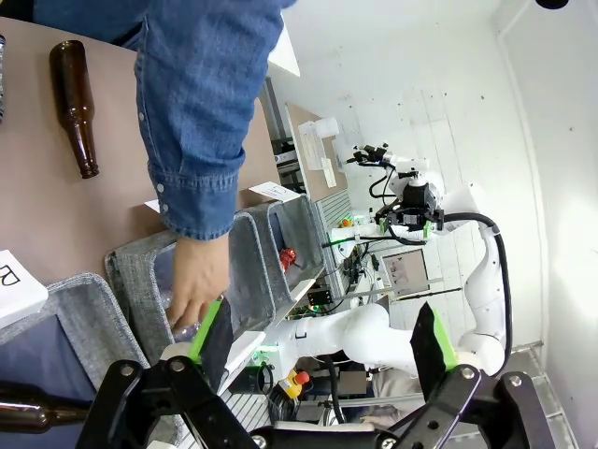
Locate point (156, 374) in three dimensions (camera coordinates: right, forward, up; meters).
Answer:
(-0.043, 0.096, -0.045)

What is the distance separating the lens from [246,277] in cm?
67.7

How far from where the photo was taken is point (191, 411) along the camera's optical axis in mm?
78

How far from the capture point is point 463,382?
0.276 ft

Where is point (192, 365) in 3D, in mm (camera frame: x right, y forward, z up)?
(-31, 98, -42)

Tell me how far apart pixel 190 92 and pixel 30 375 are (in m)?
0.324

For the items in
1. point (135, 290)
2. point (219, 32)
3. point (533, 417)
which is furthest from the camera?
point (135, 290)

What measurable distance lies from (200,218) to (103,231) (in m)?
0.181

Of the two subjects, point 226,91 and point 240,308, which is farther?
point 240,308

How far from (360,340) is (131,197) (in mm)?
609

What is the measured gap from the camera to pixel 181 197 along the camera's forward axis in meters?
0.323

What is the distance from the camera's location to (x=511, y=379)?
0.270 ft

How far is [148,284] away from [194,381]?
1.052 ft

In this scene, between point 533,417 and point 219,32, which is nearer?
point 533,417

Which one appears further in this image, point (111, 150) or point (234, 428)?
point (111, 150)

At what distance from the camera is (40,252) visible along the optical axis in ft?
1.032

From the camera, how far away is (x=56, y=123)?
1.128ft

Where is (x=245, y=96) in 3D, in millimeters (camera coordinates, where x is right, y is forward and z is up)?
(-41, 286, 121)

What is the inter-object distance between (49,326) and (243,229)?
0.427 meters

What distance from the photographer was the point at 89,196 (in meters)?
0.398

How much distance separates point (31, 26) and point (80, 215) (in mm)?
274

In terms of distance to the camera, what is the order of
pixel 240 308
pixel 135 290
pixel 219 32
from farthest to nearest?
pixel 240 308 > pixel 135 290 > pixel 219 32

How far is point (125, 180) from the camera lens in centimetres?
46.5
